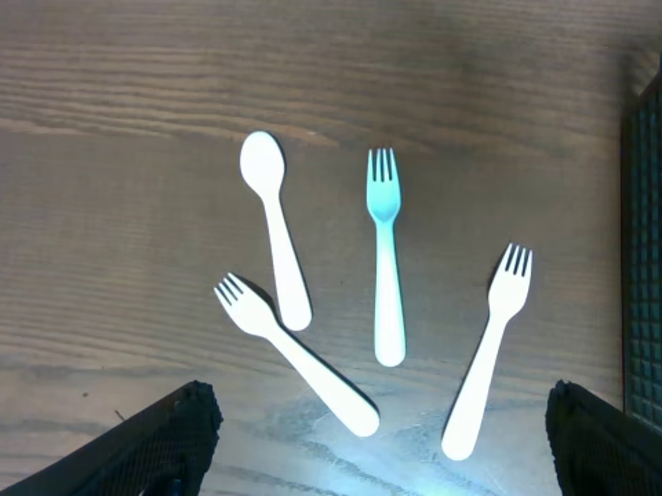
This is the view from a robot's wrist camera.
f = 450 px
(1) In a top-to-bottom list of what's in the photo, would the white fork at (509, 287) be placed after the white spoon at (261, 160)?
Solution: yes
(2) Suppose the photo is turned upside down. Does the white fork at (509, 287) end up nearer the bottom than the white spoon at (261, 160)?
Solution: no
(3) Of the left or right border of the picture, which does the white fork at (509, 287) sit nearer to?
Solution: right
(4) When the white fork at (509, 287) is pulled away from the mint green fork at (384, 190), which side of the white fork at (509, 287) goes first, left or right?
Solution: right
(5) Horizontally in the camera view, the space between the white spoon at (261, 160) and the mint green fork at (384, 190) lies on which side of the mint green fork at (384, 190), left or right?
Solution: left
